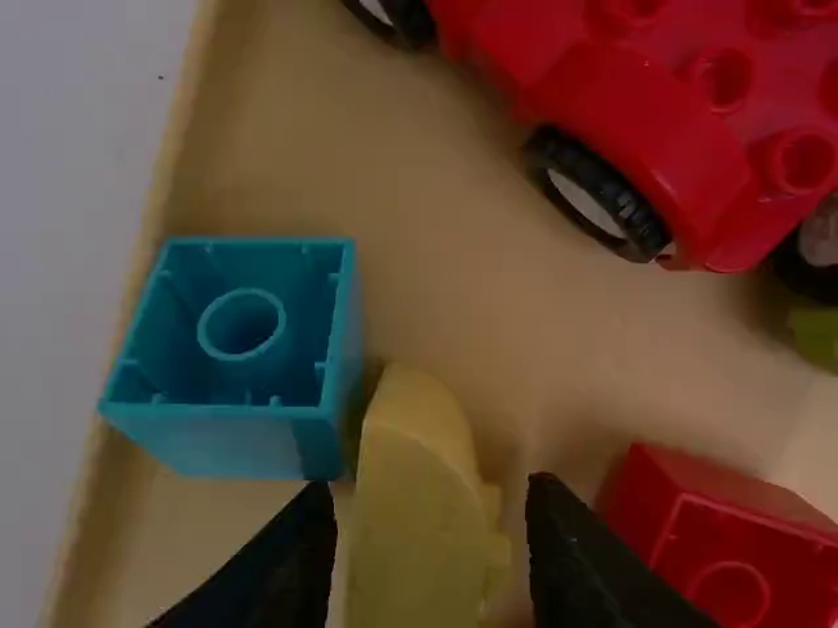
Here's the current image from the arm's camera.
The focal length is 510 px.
Euclidean distance to the curved yellow block at (407, 529) from fingertips: 2.1 centimetres
